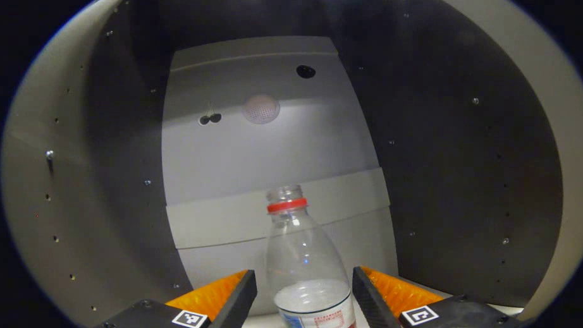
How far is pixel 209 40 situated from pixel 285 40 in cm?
17.1

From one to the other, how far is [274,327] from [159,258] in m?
0.212

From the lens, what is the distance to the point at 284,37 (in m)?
0.384

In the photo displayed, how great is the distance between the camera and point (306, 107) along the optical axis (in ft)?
1.123

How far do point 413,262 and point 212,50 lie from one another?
23.96 inches

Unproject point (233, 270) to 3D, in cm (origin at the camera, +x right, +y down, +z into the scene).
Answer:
(-9.1, 18.3, 26.0)

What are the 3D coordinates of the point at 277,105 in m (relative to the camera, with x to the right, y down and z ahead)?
(-0.025, -0.114, 0.337)

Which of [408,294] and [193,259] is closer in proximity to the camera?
[408,294]

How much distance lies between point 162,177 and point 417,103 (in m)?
0.386

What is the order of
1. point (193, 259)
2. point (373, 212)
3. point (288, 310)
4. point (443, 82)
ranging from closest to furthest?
point (288, 310) → point (443, 82) → point (193, 259) → point (373, 212)

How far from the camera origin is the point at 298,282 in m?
0.126

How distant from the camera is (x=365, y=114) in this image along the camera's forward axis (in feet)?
1.134

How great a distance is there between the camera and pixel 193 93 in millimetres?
322

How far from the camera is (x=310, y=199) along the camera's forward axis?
0.989ft

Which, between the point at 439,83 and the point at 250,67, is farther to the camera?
the point at 250,67

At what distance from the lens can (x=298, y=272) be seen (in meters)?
0.130

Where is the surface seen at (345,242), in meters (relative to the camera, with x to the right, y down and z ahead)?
(0.086, 0.143, 0.293)

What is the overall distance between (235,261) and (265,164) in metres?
0.176

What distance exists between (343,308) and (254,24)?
51.6cm

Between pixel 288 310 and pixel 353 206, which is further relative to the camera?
pixel 353 206

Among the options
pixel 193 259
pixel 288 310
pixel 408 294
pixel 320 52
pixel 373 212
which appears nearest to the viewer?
pixel 408 294

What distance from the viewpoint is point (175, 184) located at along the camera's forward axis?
10.97 inches

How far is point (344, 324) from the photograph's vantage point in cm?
10.8
